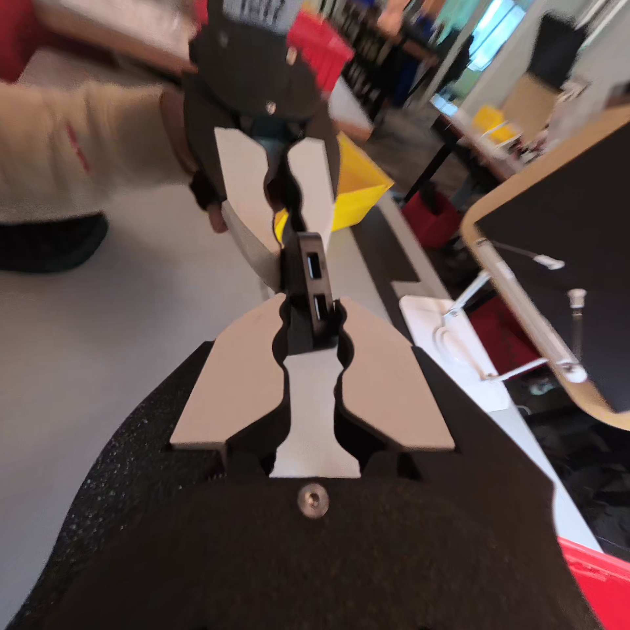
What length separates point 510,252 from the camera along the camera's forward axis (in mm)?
363

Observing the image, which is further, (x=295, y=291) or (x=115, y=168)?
(x=115, y=168)

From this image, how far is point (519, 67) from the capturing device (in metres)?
3.77

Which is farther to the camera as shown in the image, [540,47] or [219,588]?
[540,47]

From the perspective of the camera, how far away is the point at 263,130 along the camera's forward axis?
16.3cm

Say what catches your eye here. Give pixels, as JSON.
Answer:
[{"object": "yellow bin", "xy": [358, 191]}]

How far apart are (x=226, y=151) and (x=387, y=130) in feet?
14.02

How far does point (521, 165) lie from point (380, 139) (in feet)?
6.63

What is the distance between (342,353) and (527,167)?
457 millimetres

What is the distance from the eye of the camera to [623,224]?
0.30 m

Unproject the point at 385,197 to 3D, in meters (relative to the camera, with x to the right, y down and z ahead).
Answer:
(0.193, -0.321, 0.723)

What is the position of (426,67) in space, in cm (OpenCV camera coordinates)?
(122.2, -270.9, 289.2)

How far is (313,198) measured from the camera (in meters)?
0.16

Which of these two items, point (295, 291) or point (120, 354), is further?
point (120, 354)

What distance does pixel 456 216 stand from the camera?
201.8 cm

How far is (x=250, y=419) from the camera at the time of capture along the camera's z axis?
68 millimetres

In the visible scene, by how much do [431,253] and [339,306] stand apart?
7.630 ft

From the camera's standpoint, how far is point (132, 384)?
0.867 ft
